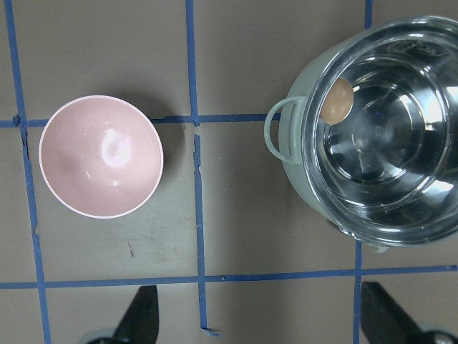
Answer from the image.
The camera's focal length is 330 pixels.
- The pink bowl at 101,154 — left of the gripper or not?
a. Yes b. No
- a
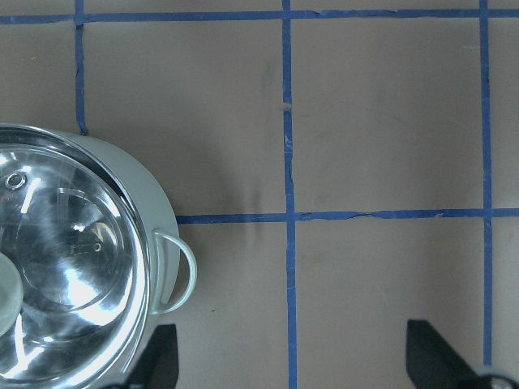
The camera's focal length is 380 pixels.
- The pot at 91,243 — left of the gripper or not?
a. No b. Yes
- b
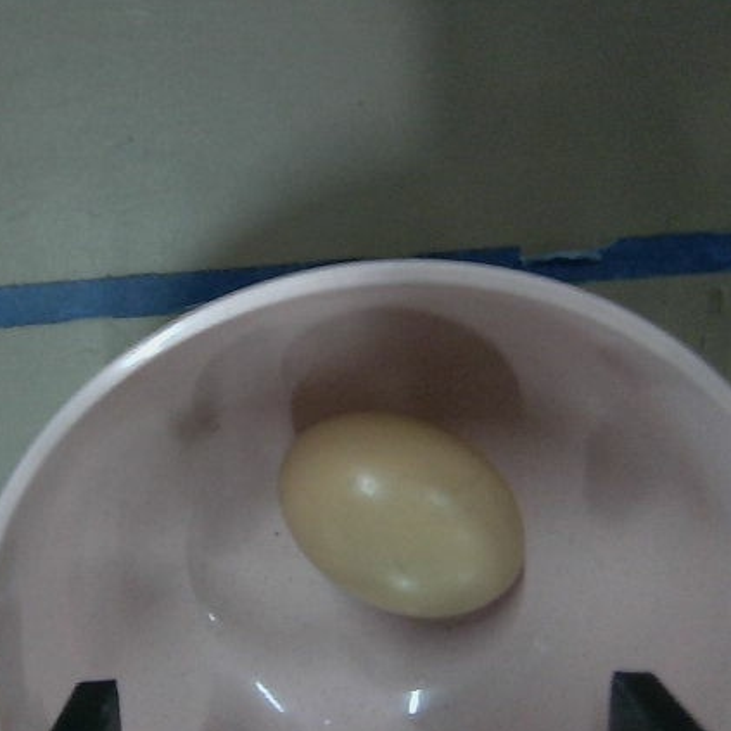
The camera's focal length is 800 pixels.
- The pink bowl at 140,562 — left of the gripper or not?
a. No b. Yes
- b
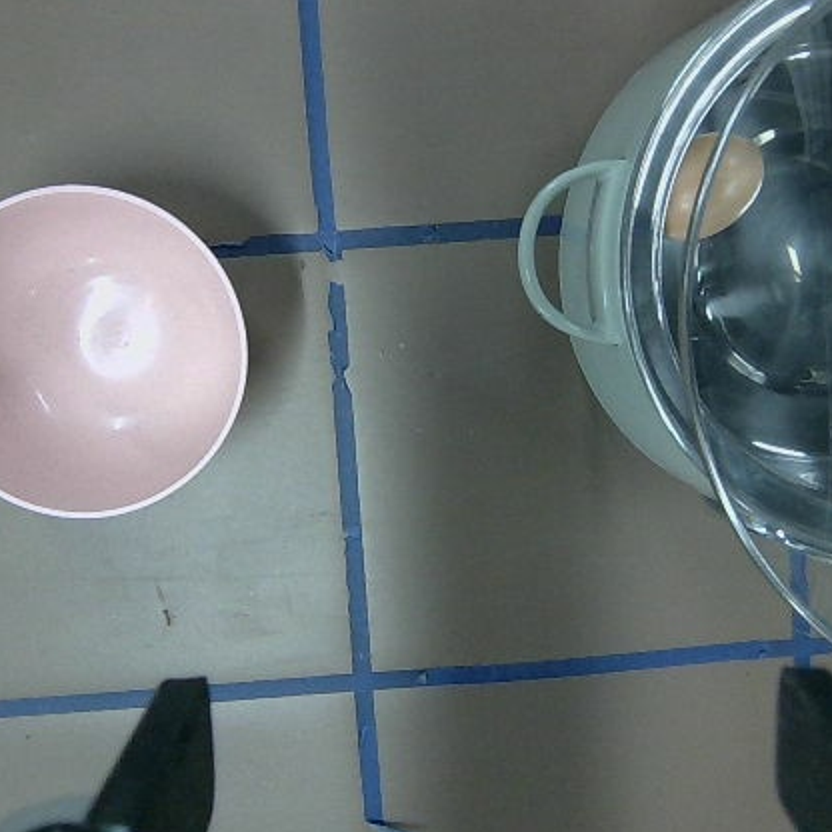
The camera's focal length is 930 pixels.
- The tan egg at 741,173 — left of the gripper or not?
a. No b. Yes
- a
